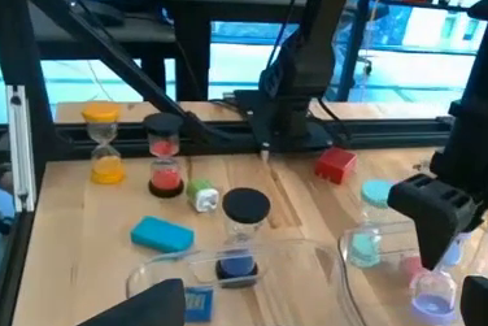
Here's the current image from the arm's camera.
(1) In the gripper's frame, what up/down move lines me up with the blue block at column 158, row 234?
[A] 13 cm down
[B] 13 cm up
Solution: A
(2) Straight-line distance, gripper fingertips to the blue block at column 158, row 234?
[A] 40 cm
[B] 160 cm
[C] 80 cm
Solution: A
